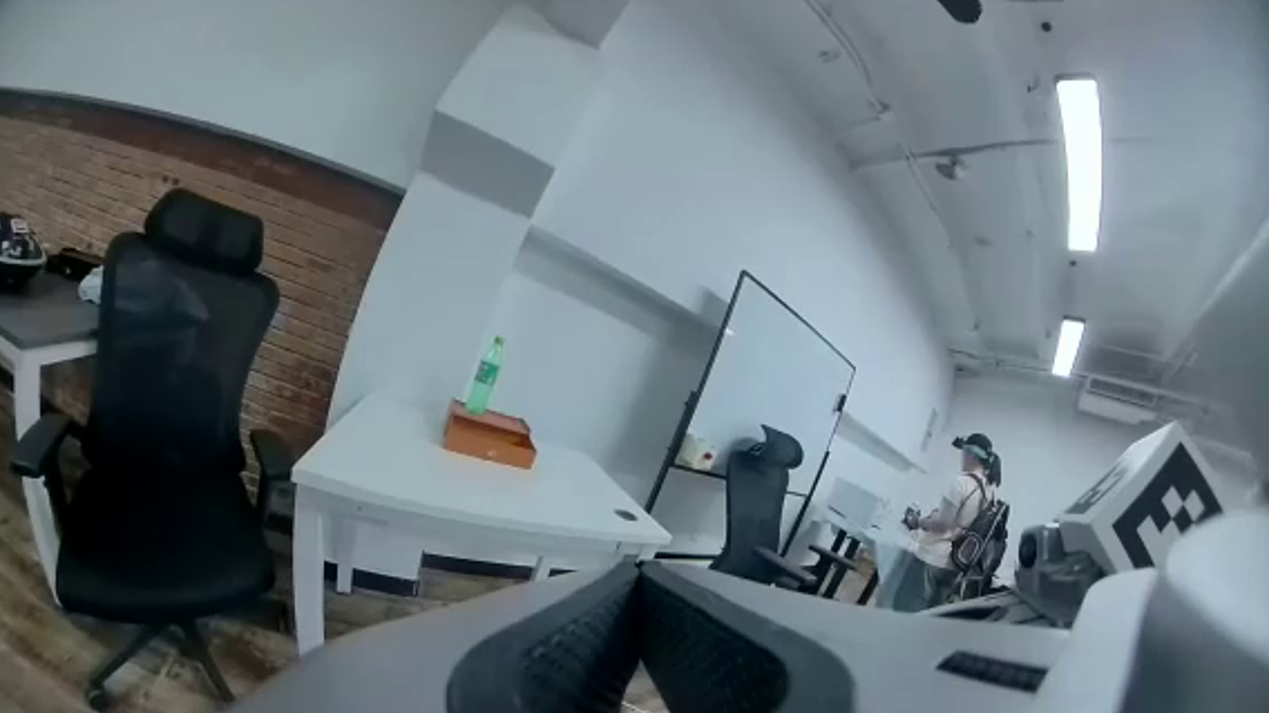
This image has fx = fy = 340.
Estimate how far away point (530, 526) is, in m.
0.62
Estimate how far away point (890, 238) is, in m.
2.18
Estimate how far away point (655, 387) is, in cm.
160.9
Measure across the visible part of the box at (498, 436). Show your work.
Actual span ≈ 25.0 cm
Endpoints: (448, 424), (532, 445)
Apparent span = sqrt((532 - 448)^2 + (445 - 424)^2) = 87 px
